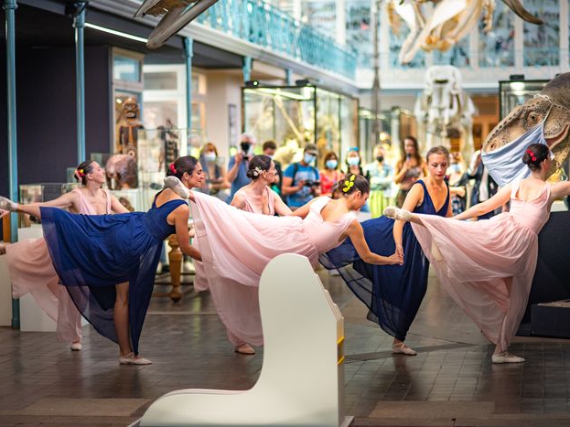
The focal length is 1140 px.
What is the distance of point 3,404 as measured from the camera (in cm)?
783

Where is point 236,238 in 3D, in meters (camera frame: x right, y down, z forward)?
(-0.37, 0.19, 8.78)

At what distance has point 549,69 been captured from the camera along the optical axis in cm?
4250

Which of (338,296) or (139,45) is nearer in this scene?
(338,296)

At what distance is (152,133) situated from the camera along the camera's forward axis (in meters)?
16.4

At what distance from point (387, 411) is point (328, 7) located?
4131cm

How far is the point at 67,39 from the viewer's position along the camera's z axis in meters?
17.8

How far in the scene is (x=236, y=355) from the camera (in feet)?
31.7

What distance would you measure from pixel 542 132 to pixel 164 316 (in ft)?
14.4

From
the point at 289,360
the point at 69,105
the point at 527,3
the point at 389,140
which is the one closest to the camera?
the point at 289,360

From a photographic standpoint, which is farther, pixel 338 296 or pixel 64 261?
pixel 338 296

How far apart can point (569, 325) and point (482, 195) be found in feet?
19.5

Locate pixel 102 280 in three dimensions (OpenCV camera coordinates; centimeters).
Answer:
(-146, 54, 915)

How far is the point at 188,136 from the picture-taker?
1679cm

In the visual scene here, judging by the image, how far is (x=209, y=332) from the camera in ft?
36.1

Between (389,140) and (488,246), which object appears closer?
(488,246)

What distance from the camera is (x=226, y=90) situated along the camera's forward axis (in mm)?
26051

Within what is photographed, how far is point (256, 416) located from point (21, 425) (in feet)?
5.18

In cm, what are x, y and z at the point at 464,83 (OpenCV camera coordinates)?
(667, -483, 4233)

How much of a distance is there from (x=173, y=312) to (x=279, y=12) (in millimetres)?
14137

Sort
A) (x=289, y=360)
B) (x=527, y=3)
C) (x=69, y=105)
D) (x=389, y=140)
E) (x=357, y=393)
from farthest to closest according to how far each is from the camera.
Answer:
(x=527, y=3) > (x=389, y=140) > (x=69, y=105) > (x=357, y=393) > (x=289, y=360)

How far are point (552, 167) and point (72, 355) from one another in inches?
193

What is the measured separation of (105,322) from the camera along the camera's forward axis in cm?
933
